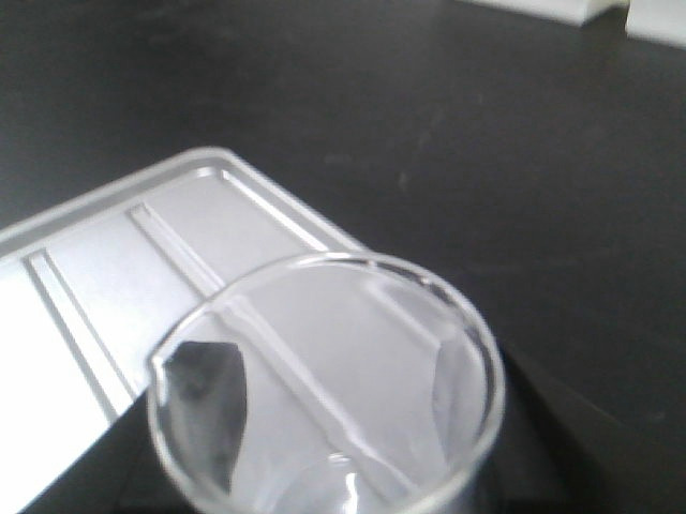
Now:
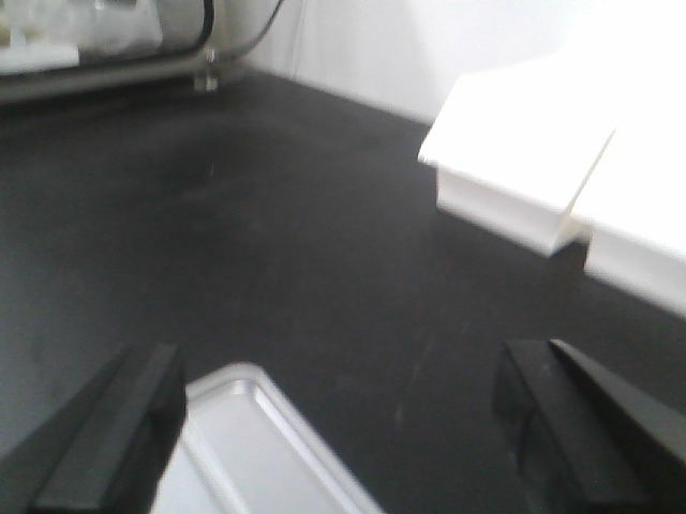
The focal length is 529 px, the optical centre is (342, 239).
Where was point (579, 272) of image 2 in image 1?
[621, 36]
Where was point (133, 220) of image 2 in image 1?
[81, 38]
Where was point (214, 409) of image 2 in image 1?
[172, 189]
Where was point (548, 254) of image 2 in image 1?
[579, 22]
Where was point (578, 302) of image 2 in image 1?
[620, 63]
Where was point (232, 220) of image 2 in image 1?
[197, 29]
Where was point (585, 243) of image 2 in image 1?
[625, 6]
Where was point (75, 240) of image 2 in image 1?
[14, 60]
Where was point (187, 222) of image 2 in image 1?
[143, 35]
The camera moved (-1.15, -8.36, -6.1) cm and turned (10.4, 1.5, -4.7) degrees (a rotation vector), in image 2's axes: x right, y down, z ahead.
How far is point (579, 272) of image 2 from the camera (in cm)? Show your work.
Match in image 1: (621, 36)
Lens distortion: small
Corrected for the turn = (621, 36) rotated by (-10.4, -1.5, 4.7) degrees = (602, 163)
Parallax in y = 163 - 272 = -109 px
Pixels from centre = 163 - 239 = -76 px
Depth = (focal length * move down - pixels from centre * move ahead) / parallax = (529 * (-8.36) - (-76) * (-6.1)) / (-109) = (-4422.44 - 463.6) / (-109) = -4886.04 / (-109) = 44.8 cm
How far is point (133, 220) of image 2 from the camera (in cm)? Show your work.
Match in image 1: (81, 38)
Lens distortion: small
Corrected for the turn = (81, 38) rotated by (-10.4, -1.5, 4.7) degrees = (91, 120)
Parallax in y = 120 - 220 = -100 px
Pixels from centre = 120 - 239 = -119 px
Depth = (focal length * move down - pixels from centre * move ahead) / parallax = (529 * (-8.36) - (-119) * (-6.1)) / (-100) = (-4422.44 - 725.9) / (-100) = -5148.34 / (-100) = 51.5 cm
